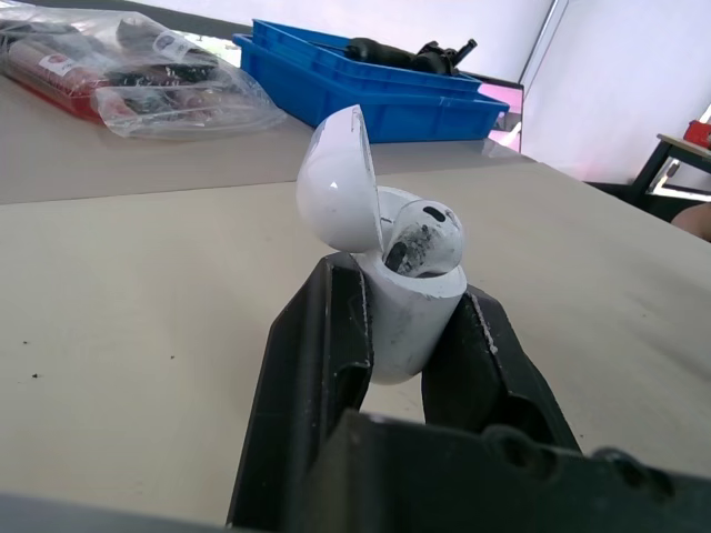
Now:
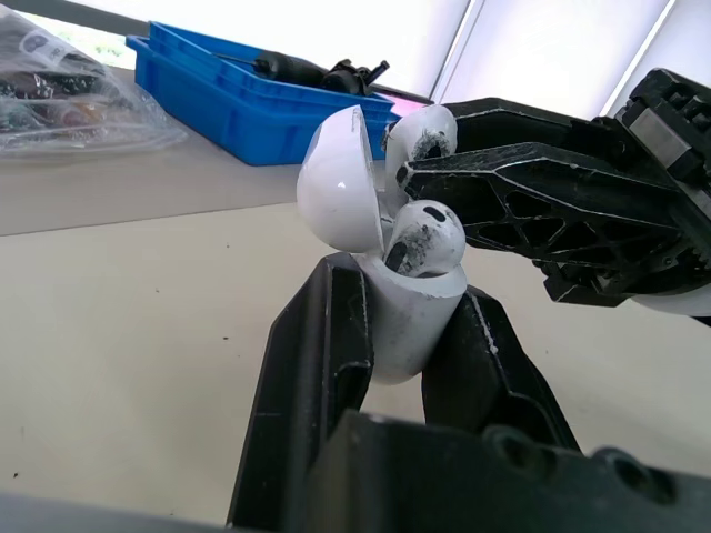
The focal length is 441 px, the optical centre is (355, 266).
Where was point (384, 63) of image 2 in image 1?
[472, 42]
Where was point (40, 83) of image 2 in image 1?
[170, 74]
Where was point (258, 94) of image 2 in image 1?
[350, 75]
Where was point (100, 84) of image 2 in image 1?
[216, 73]
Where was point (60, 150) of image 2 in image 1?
[185, 128]
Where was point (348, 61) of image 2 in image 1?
[435, 43]
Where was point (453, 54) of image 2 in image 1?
[545, 35]
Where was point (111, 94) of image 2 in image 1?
[225, 81]
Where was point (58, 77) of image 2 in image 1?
[183, 68]
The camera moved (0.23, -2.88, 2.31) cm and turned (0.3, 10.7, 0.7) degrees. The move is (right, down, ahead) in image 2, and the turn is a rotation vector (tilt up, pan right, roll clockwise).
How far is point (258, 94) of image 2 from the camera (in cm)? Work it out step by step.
In image 1: (350, 75)
Lens distortion: small
Corrected for the turn = (350, 75) rotated by (-0.3, -10.7, -0.7) degrees = (264, 74)
Shift in y = 74 - 94 = -20 px
Pixels from centre = 74 - 266 = -192 px
Depth = (focal length · move down - pixels from centre · move ahead) / shift = (441 · (-2.88) - (-192) · 2.31) / (-20) = (-1270.08 - (-443.52)) / (-20) = -826.56 / (-20) = 41.3 cm
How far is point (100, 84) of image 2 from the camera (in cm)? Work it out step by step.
In image 1: (216, 73)
Lens distortion: small
Corrected for the turn = (216, 73) rotated by (-0.3, -10.7, -0.7) degrees = (116, 62)
Shift in y = 62 - 84 = -22 px
Pixels from centre = 62 - 266 = -204 px
Depth = (focal length · move down - pixels from centre · move ahead) / shift = (441 · (-2.88) - (-204) · 2.31) / (-22) = (-1270.08 - (-471.24)) / (-22) = -798.84 / (-22) = 36.3 cm
